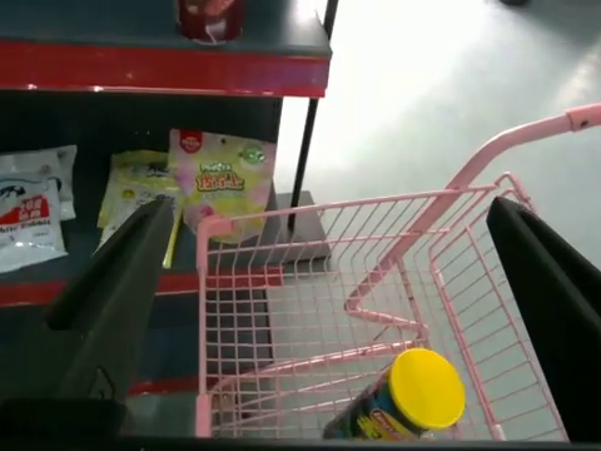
If you measured from the camera, would the point at 354,100 or the point at 520,396 be closer? the point at 520,396
When you look at this picture and think about how far things are from the camera, which would you say is nearer, the point at 294,332 or the point at 74,425? the point at 74,425
Tell me which of the point at 50,370 and the point at 374,128 is more distant from the lens. the point at 374,128
Estimate the distance from the camera to the point at 566,67. Give it in inches. approximately 99.4 inches
What is the direct line distance between the point at 566,67 and the point at 50,370? Give it in inches. approximately 122.8 inches
Estimate how far the point at 74,425 lies from the point at 374,128 in the physical scene. Give it in inches. approximately 77.6 inches
How far are the point at 520,396 and the point at 294,332 from each other? Give it in inches. approximately 26.5 inches
